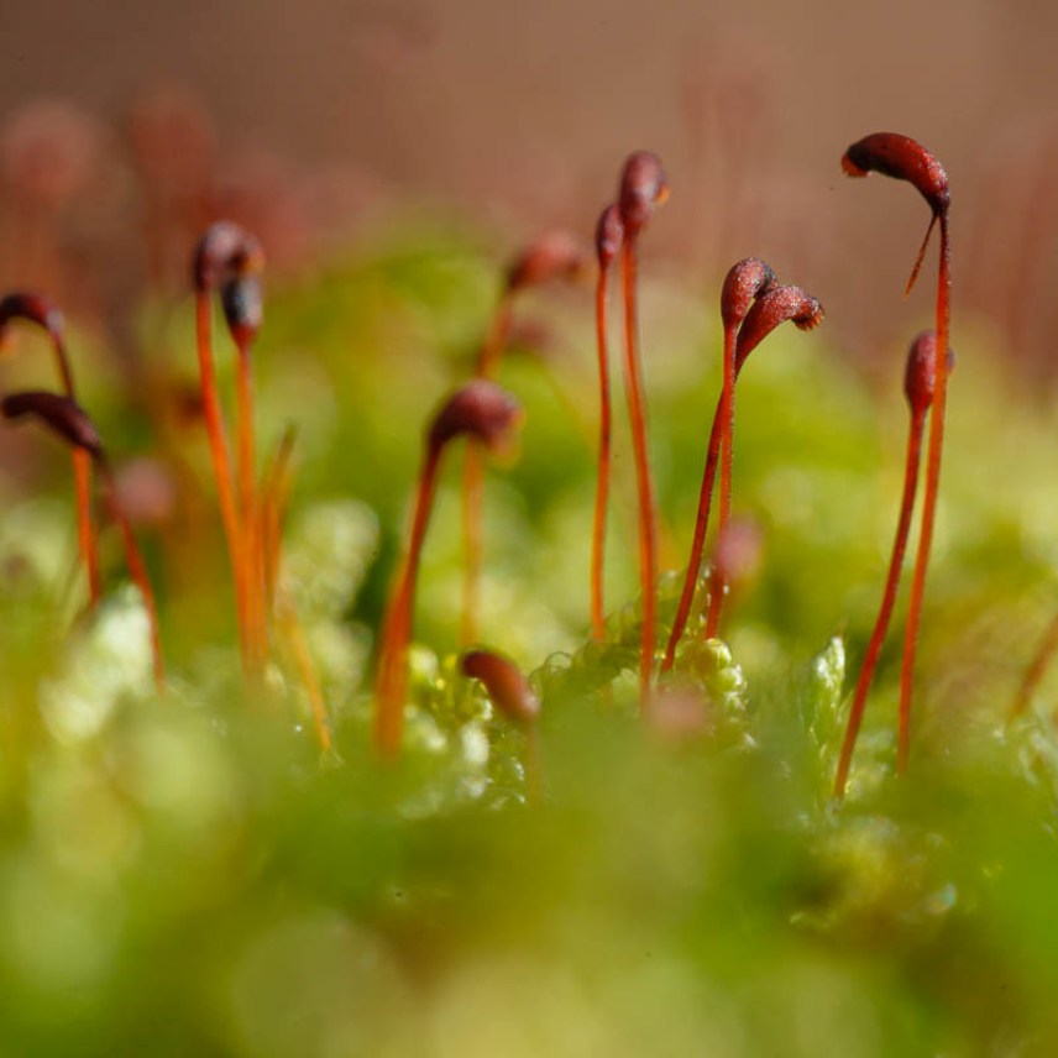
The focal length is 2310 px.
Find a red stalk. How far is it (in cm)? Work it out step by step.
Position in the image: (938, 199)
Edges: (905, 137), (905, 770)
Size in the image = 770 − 137 = 633 px
Real size ≈ 1.3 cm
Depth = focal length × real size ÷ size in the image = 2310 × 1.3 ÷ 633 = 4.7 cm
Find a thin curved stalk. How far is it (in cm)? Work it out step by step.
Position in the image: (932, 496)
Edges: (904, 771), (946, 210)
Size in the image = √((946 − 904)² + (771 − 210)²) = 563 px
Real size ≈ 1.2 cm
Depth = focal length × real size ÷ size in the image = 2310 × 1.2 ÷ 563 = 4.9 cm
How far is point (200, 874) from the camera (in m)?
0.038
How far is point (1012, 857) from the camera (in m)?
0.040
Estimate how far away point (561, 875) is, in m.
0.037
